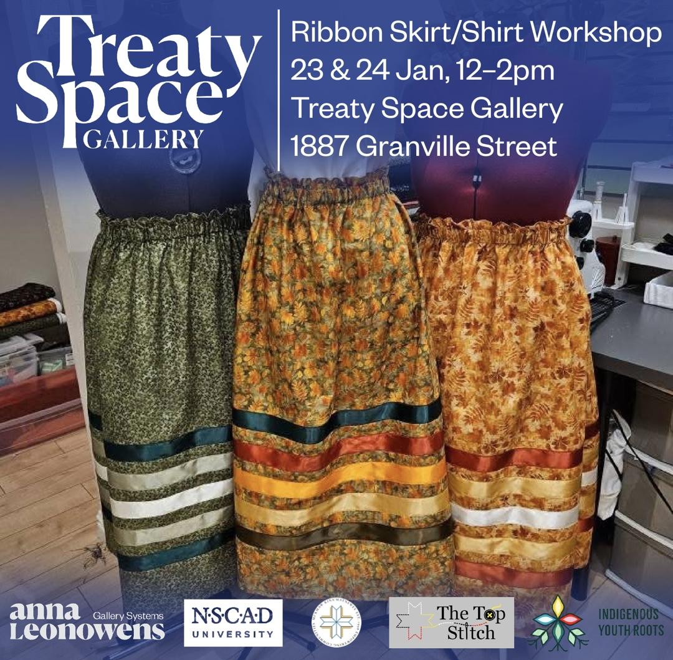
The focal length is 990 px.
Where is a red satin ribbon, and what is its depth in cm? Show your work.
Position in the image: (338, 450)
Endpoints: (237, 457), (442, 442)
Apparent span = √((442 − 237)² + (457 − 442)²) = 206 px
True span ≈ 41.8 cm
Depth = focal length × true span / apparent span = 990 × 41.8 / 206 = 200.9 cm
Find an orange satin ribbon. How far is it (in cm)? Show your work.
Position in the image: (341, 477)
Endpoints: (237, 485), (445, 471)
Apparent span = √((445 − 237)² + (485 − 471)²) = 208 px
True span ≈ 43.1 cm
Depth = focal length × true span / apparent span = 990 × 43.1 / 208 = 205.1 cm
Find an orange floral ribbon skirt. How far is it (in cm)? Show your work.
Position in the image: (338, 400)
Endpoints: (324, 182), (348, 595)
Apparent span = √((348 − 324)² + (595 − 182)²) = 414 px
True span ≈ 83.8 cm
Depth = focal length × true span / apparent span = 990 × 83.8 / 414 = 200.4 cm
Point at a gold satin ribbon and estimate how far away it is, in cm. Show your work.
Position in the image: (345, 505)
Endpoints: (236, 513), (448, 502)
Apparent span = √((448 − 236)² + (513 − 502)²) = 212 px
True span ≈ 44.4 cm
Depth = focal length × true span / apparent span = 990 × 44.4 / 212 = 207.3 cm
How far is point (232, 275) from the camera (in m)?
1.99
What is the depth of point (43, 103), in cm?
184.0
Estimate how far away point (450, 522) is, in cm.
208.7
